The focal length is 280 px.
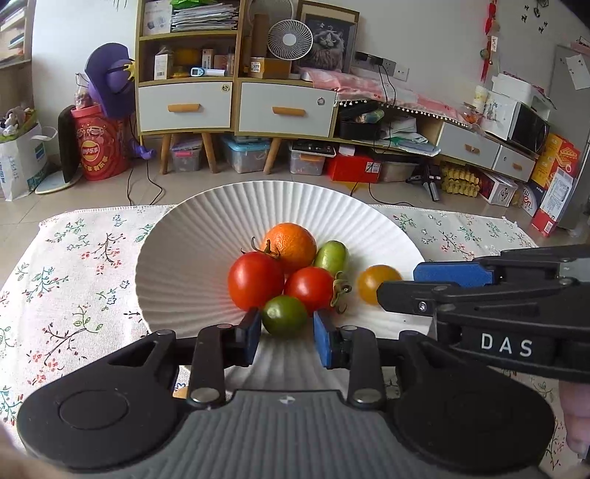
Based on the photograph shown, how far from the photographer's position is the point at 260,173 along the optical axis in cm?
111.1

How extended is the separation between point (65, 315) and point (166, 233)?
11.1 centimetres

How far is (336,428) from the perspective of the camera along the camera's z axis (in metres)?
0.049

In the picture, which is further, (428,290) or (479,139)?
(479,139)

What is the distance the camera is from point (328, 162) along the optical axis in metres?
1.136

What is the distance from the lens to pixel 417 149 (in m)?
1.034

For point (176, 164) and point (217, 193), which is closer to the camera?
point (217, 193)

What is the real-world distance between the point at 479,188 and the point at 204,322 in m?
1.687

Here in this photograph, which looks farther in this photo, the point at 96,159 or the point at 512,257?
the point at 96,159

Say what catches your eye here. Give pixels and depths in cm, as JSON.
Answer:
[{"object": "small round green tomato", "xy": [285, 316], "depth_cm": 14.9}]

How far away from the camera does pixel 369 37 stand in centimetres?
94.9

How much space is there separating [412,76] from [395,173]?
0.555 meters

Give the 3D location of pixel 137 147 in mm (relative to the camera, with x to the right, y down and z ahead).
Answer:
(-624, -438, 968)

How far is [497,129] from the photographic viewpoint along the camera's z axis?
3.540ft

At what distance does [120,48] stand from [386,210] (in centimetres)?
120.2

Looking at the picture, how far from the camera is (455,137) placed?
3.412 ft

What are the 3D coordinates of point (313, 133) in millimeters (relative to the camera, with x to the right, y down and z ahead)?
(102, -462, 998)

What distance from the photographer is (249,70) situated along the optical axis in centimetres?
84.1
